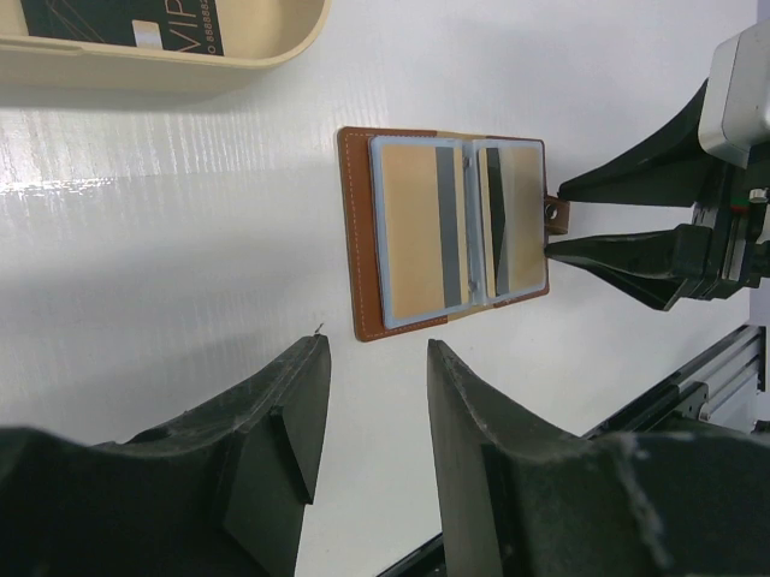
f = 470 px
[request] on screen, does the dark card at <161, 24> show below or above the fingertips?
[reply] above
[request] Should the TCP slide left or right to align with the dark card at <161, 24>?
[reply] left
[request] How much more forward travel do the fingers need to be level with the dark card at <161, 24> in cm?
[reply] 9.7
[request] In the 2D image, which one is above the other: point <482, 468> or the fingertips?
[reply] the fingertips
